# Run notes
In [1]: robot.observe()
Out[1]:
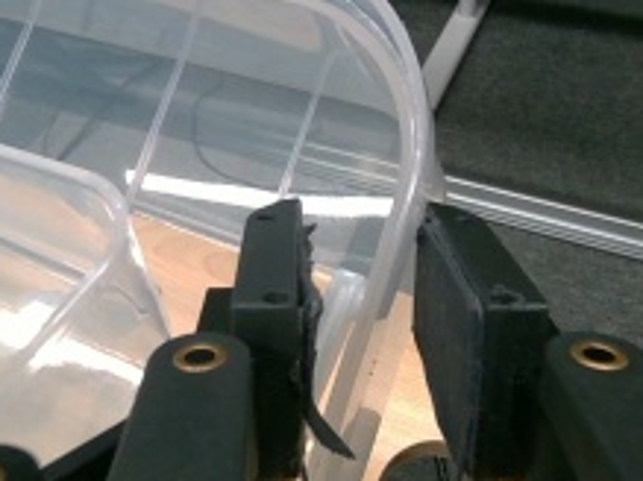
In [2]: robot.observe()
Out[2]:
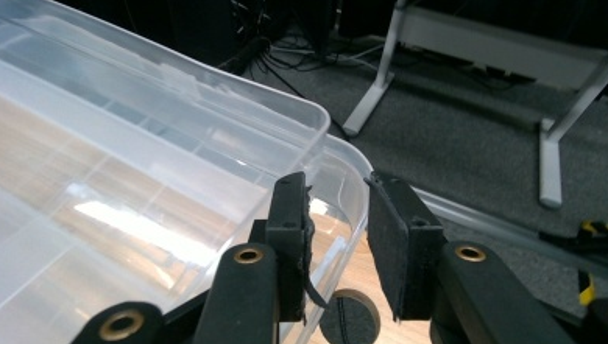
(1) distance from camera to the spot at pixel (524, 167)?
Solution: 50.7in
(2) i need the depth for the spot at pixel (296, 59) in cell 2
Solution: 66.5in
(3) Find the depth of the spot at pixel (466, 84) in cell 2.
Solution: 64.1in
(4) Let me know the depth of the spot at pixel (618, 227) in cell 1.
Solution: 43.9in
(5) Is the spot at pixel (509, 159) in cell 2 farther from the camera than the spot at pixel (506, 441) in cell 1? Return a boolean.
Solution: true
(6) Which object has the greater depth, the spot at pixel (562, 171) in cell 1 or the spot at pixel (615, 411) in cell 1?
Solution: the spot at pixel (562, 171) in cell 1
